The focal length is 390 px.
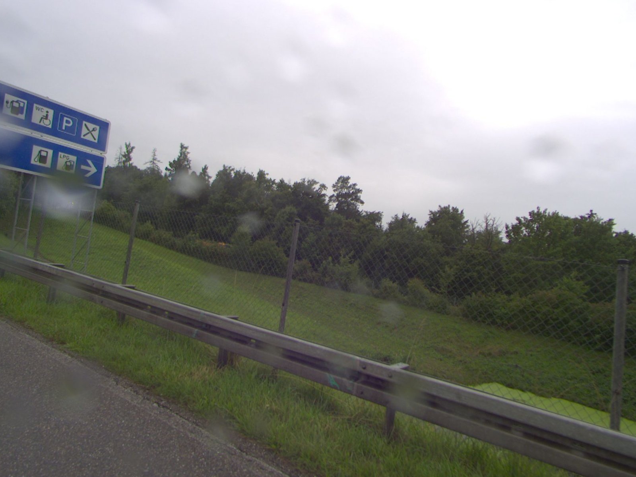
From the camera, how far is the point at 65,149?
14.0 meters

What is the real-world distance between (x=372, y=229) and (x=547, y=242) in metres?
27.5

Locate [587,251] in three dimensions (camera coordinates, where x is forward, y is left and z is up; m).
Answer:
(48.35, -33.15, -1.59)

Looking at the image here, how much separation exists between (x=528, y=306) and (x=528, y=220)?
2051 cm

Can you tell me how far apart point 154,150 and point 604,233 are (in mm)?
53818

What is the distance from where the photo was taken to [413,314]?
131 ft

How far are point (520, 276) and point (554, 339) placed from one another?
16.5 m

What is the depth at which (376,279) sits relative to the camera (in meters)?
63.7

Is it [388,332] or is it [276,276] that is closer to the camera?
[388,332]

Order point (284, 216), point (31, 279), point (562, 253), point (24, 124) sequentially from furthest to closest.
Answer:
point (284, 216) → point (562, 253) → point (24, 124) → point (31, 279)

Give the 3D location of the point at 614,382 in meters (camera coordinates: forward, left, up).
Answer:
(28.14, -21.44, -10.04)

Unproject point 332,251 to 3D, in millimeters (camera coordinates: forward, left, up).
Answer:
(72265, -2791, -2237)

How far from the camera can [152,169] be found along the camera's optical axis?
15.8 metres

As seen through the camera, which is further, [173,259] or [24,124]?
[173,259]

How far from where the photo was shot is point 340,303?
143 ft

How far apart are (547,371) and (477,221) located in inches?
1477

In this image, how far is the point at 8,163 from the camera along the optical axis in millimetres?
12656

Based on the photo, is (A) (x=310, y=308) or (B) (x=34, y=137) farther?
(A) (x=310, y=308)

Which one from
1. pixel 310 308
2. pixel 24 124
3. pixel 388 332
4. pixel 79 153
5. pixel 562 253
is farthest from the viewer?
pixel 562 253

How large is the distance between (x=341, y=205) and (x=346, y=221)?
7211mm

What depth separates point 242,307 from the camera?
123 feet

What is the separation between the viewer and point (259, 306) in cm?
3859

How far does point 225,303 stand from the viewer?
38.0 metres
